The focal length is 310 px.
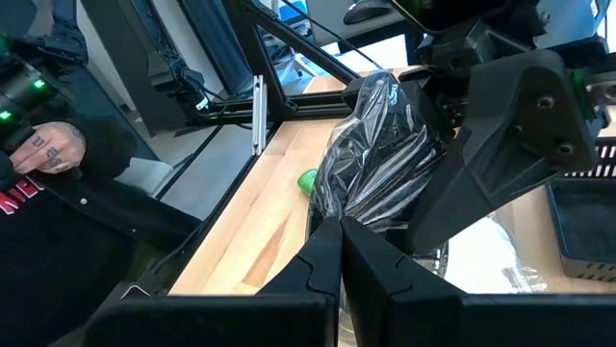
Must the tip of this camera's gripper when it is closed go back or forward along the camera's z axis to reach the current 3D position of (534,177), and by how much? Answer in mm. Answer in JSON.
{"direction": "forward", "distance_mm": 19}

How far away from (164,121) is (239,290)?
108.90 inches

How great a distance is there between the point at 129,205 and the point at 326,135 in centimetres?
47.5

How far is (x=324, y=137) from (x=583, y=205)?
0.38 metres

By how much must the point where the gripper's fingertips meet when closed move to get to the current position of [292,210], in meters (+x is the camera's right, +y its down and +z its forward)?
(-0.044, 0.036, 0.350)

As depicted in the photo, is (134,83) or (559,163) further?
(134,83)

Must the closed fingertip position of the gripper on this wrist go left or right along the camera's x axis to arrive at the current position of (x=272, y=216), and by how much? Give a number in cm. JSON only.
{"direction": "left", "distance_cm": 7.2}

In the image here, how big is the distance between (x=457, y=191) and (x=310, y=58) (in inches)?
18.46

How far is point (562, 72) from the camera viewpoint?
0.10m

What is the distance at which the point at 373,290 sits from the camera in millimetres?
67

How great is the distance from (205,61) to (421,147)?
2.87m

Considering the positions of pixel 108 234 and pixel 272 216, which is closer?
pixel 272 216

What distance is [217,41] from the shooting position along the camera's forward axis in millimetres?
2606

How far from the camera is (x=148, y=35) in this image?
616 millimetres

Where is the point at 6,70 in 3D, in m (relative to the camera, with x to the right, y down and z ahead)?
(-0.378, -0.125, 0.379)

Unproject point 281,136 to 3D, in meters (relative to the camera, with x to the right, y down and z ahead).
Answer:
(-0.066, -0.073, 0.620)

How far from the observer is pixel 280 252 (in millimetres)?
409

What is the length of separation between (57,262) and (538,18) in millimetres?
786

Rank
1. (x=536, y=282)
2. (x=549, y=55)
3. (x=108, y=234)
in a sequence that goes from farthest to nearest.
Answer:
1. (x=108, y=234)
2. (x=536, y=282)
3. (x=549, y=55)

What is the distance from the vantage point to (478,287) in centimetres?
27.8

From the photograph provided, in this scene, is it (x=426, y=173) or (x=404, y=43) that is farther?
(x=404, y=43)

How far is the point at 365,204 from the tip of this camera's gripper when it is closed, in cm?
1.5

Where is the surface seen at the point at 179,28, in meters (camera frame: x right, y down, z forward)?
(-1.056, -1.129, 2.421)

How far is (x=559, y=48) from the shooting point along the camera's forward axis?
0.391 feet

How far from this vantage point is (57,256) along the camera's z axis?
1.960 feet

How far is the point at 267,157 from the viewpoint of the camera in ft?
1.90

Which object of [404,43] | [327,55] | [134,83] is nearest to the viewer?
[327,55]
